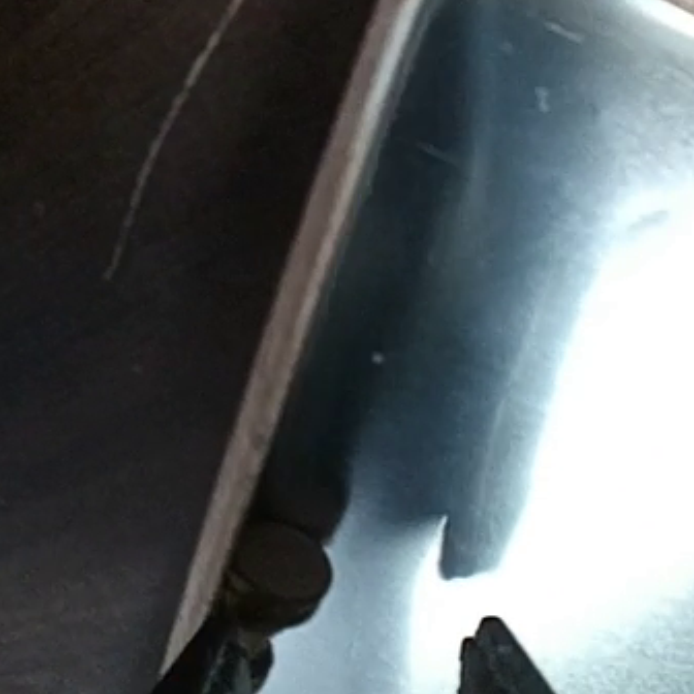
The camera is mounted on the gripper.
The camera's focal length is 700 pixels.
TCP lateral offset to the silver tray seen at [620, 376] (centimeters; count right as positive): 4
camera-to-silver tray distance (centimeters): 10
